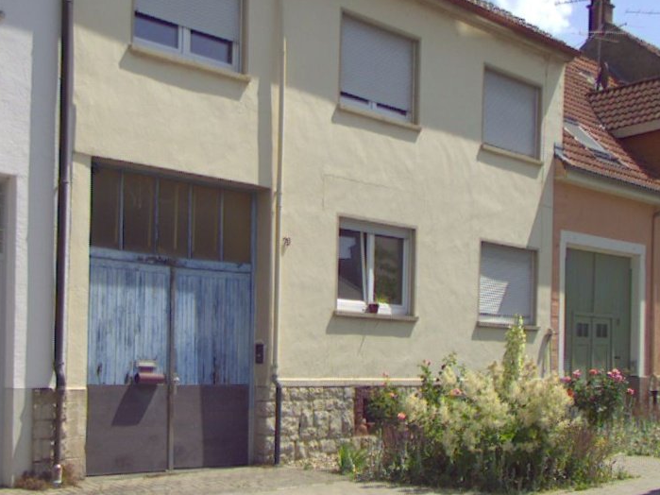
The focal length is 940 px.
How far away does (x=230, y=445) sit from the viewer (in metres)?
12.1

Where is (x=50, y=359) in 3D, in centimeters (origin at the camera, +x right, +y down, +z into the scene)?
(-306, 117, 994)

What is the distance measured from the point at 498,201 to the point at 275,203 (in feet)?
17.3

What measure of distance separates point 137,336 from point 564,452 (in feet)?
16.6

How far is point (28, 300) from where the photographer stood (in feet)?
32.2

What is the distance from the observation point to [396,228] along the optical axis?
14.7 m

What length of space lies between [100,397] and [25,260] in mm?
1871

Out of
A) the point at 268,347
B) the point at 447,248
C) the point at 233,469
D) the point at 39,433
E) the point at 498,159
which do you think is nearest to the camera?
the point at 39,433

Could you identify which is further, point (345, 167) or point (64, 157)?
point (345, 167)

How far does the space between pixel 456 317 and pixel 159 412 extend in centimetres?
602

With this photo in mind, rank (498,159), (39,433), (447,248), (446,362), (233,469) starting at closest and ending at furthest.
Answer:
(39,433) < (233,469) < (446,362) < (447,248) < (498,159)

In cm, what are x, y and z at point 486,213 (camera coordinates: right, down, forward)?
(253, -50, 1631)

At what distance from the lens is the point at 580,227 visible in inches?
733

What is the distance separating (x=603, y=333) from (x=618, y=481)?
8668 millimetres

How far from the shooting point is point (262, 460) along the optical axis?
1218 centimetres

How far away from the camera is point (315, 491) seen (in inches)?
388

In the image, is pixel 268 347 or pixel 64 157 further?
pixel 268 347

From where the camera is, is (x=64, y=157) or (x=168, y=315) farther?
(x=168, y=315)

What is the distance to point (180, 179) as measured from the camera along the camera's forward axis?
1183 centimetres

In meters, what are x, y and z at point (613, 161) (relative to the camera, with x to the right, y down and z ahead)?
(5.40, -1.55, 19.64)

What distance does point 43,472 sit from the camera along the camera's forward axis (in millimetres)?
9709

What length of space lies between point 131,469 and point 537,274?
923cm

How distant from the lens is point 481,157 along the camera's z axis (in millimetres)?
16285
